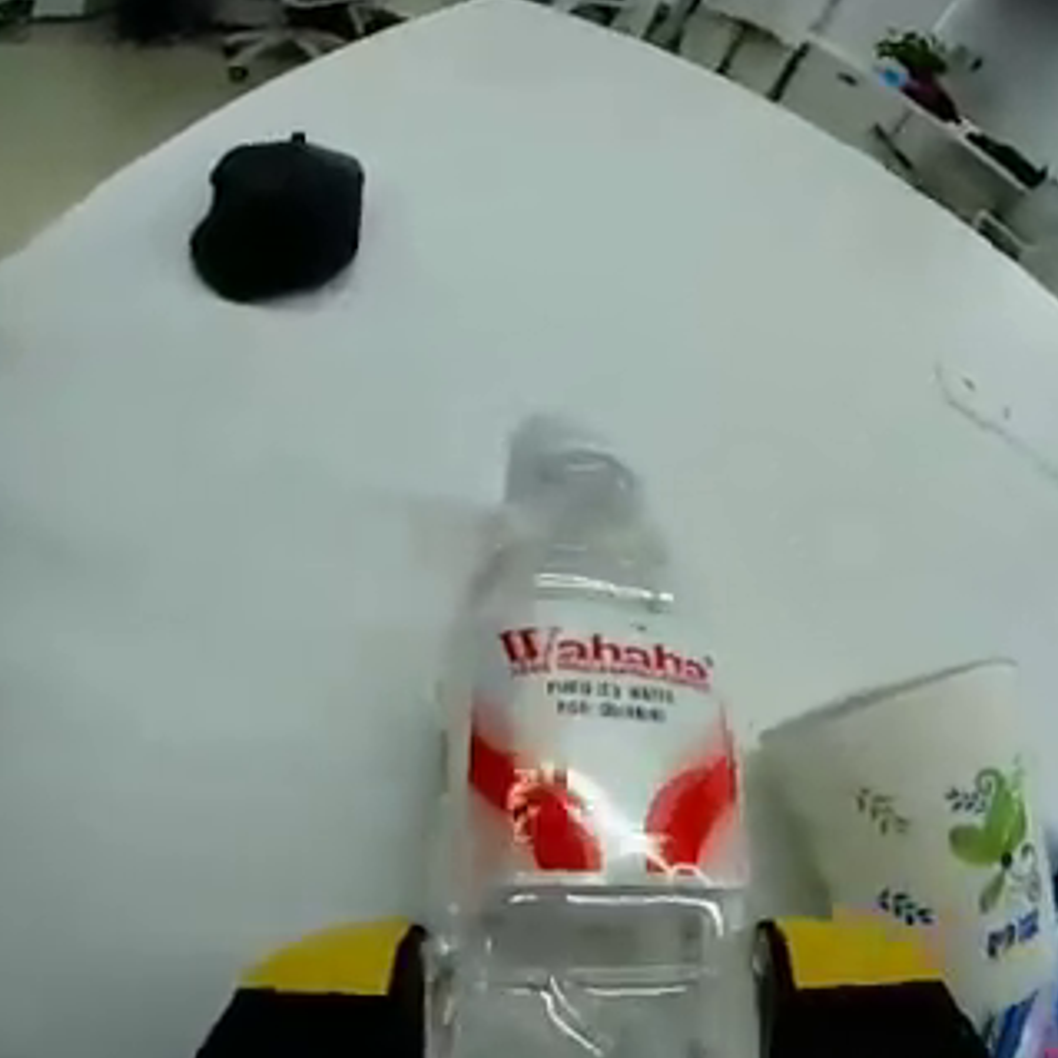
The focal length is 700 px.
If you stood facing the lens, would the paper cup at pixel (x=903, y=791) be on your right compared to the plastic bottle at pixel (x=578, y=641)?
no
To swap the paper cup at pixel (x=903, y=791) and the red-and-white label at pixel (x=601, y=774), which way should someone at the camera slide the paper cup at pixel (x=903, y=791), right or left?
left
